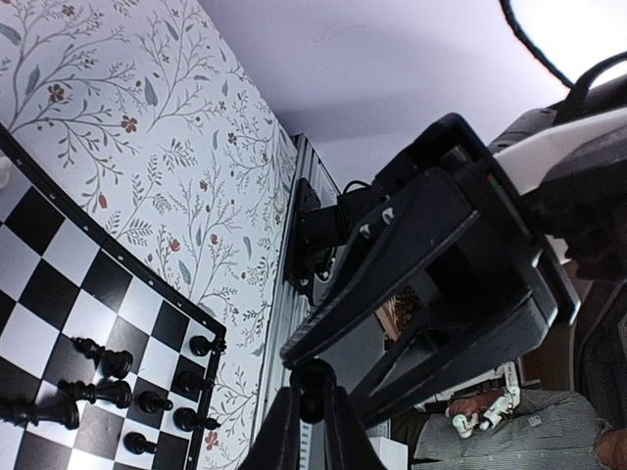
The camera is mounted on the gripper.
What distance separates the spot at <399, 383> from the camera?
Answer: Roughly 10.6 cm.
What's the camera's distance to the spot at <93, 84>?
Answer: Roughly 22.0 cm.
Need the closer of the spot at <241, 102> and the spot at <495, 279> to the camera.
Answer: The spot at <495, 279>.
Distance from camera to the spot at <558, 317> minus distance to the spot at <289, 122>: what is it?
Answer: Roughly -51.2 cm.
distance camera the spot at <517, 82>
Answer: Roughly 49.8 cm.
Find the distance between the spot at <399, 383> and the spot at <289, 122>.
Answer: Roughly 58.2 cm.
